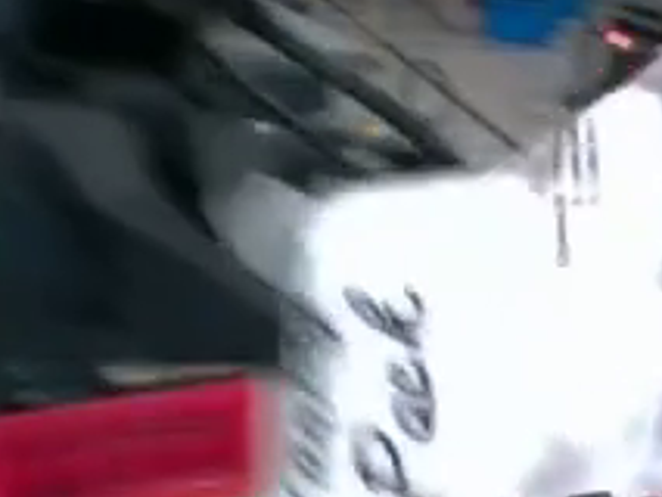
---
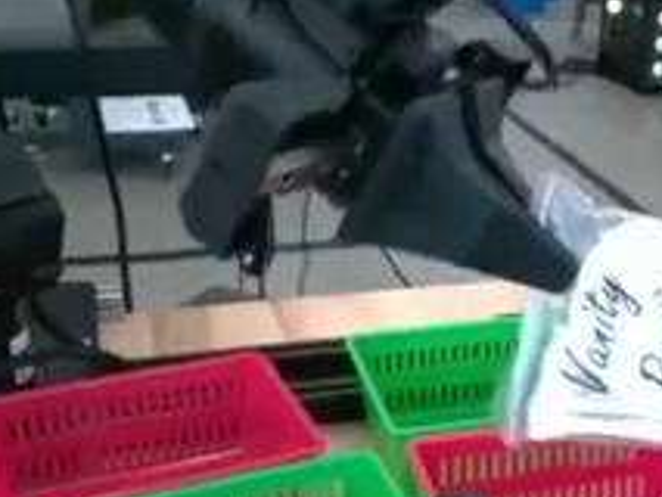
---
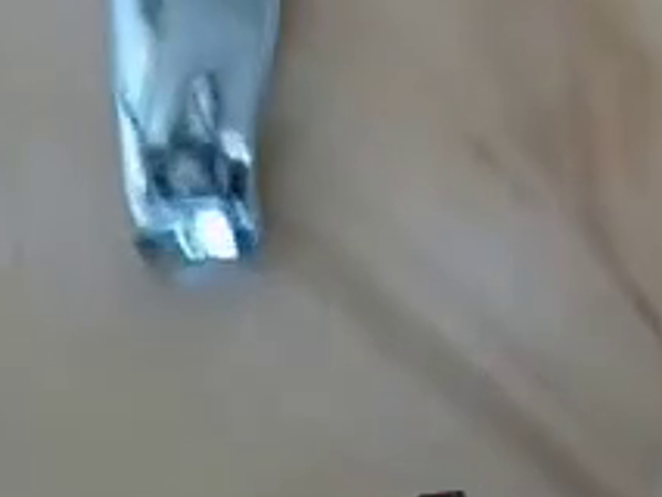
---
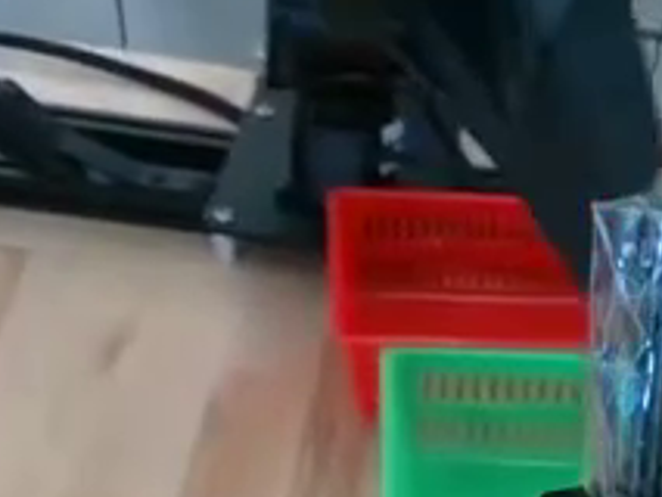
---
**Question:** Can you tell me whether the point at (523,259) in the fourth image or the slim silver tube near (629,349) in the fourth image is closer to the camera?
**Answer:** The slim silver tube near (629,349) in the fourth image.

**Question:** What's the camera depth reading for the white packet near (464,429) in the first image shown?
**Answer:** 0.153m.

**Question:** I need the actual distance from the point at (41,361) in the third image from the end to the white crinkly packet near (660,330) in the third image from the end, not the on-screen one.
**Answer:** 0.372m.

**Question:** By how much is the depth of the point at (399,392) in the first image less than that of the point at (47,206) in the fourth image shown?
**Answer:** 0.405m.

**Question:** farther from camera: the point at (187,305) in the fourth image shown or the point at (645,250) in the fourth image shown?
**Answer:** The point at (187,305) in the fourth image shown.

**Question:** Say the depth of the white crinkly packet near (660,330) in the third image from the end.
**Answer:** 0.325m.

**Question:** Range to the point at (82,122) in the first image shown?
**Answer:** 0.232m.

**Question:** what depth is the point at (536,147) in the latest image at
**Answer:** 0.124m.

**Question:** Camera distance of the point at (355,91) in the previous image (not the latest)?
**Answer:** 0.132m.

